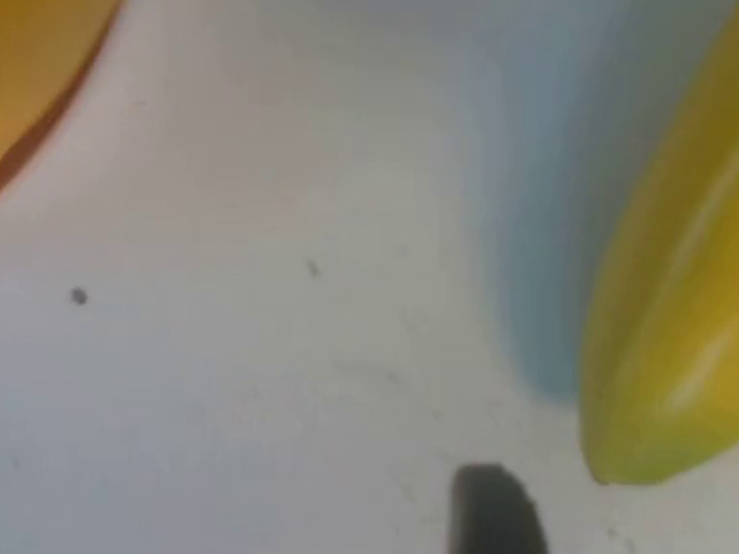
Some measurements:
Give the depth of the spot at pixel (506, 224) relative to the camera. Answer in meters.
0.201 meters
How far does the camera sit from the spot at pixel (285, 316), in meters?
0.212 meters
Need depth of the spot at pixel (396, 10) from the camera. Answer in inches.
7.7 inches
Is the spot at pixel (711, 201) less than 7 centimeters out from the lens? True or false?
False
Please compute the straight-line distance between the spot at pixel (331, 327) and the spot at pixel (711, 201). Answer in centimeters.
7.5 centimeters
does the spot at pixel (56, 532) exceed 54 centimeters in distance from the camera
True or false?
False
